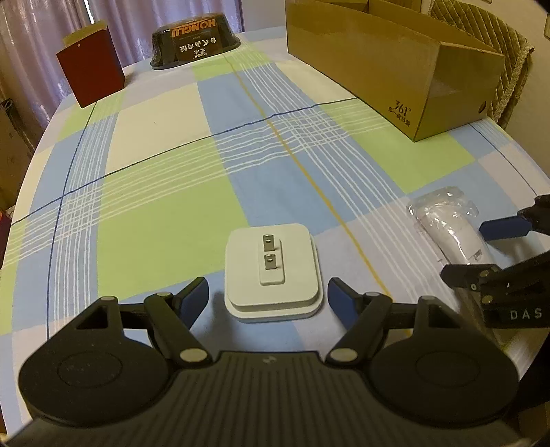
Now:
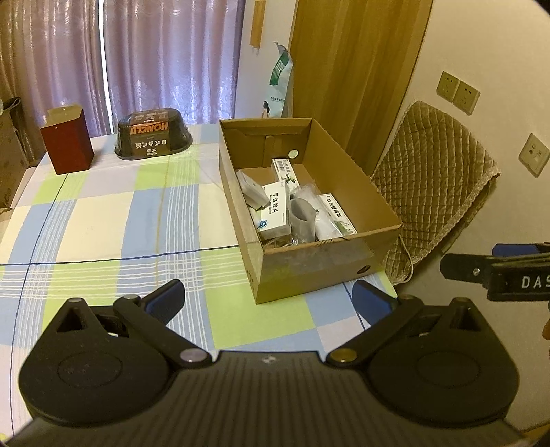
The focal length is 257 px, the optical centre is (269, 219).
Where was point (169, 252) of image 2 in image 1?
[280, 112]
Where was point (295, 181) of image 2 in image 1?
hidden
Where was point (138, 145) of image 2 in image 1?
[182, 48]
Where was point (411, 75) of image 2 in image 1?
out of view
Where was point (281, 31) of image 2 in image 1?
out of view
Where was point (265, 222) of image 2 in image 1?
hidden
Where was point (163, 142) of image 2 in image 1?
[212, 40]
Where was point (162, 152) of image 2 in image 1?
[212, 52]
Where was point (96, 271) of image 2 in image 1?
[178, 158]
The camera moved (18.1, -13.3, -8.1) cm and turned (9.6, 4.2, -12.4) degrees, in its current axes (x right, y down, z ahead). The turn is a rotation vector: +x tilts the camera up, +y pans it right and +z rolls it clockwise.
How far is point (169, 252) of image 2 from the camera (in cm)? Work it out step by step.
In image 1: (280, 112)
Lens distortion: too large to triangulate
Estimated depth ≈ 40.6 cm
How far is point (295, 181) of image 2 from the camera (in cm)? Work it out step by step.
In image 1: hidden, so can't triangulate
Estimated depth ≈ 53.1 cm
